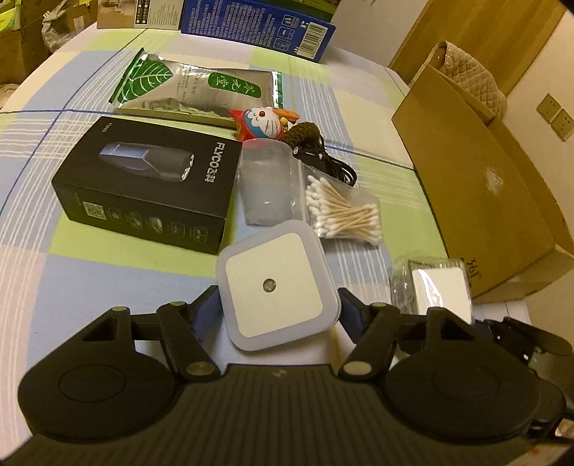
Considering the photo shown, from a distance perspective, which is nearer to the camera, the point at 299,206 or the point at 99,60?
the point at 299,206

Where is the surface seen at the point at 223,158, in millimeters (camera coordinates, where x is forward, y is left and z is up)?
(179, 39, 48)

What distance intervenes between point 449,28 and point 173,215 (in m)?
0.841

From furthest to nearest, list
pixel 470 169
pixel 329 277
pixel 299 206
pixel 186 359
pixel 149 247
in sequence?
pixel 470 169 → pixel 299 206 → pixel 149 247 → pixel 329 277 → pixel 186 359

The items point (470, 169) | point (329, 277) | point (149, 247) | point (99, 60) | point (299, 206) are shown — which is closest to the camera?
point (329, 277)

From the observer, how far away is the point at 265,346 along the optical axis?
0.128m

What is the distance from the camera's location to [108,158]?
0.148m

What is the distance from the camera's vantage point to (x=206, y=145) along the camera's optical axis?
0.182 meters

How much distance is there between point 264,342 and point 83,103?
1.023 feet

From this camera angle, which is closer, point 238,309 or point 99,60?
point 238,309

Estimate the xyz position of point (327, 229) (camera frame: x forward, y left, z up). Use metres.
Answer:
(0.198, -0.035, -0.001)

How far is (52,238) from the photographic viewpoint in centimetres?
14.5

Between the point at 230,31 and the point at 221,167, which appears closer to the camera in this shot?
the point at 221,167

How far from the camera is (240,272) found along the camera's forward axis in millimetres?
146

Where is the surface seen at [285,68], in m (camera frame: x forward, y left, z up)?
(0.390, -0.008, 0.265)

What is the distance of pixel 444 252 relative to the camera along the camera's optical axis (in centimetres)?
27.3

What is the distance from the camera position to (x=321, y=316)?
4.96 inches

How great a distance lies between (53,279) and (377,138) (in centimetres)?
40.9

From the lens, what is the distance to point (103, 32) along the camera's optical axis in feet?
1.026

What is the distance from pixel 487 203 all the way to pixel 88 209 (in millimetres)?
354

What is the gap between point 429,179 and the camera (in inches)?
12.46

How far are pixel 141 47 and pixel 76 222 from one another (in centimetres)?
33.1

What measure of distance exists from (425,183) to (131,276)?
0.352 meters
